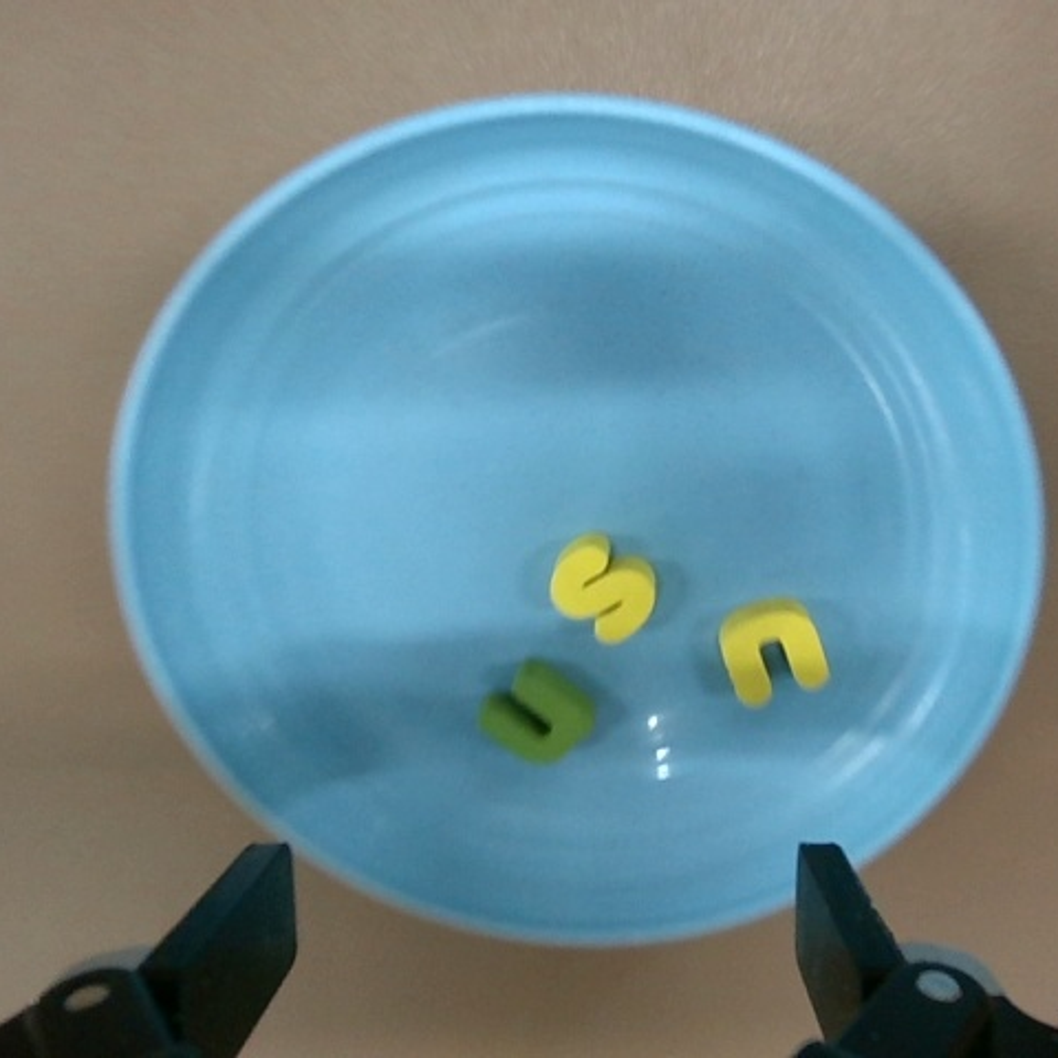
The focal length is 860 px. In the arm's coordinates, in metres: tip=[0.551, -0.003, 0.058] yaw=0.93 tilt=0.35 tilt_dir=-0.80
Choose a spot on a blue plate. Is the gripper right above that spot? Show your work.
Blue plate: pixel (331, 331)
Going straight down, the gripper lands at: (571, 703)
Offset right in the picture: about -0.048 m
Offset up in the picture: about 0.090 m
Picture right, in the arm's axes = (cos(yaw), sin(yaw)) = (cos(0.93), sin(0.93)) = (0.598, 0.802)
Picture up, in the arm's axes = (-sin(yaw), cos(yaw)) = (-0.802, 0.598)
Move = offset right * picture right + offset up * picture up = -0.048 * (0.598, 0.802) + 0.090 * (-0.802, 0.598) = (-0.101, 0.015) m
Target = tip + move = (0.551, -0.003) + (-0.101, 0.015) = (0.450, 0.012) m
Length of the move = sqrt((-0.101)^2 + 0.015^2) = 0.102 m
Lined up (within 0.02 m)? 0.102 >= 0.02, so no
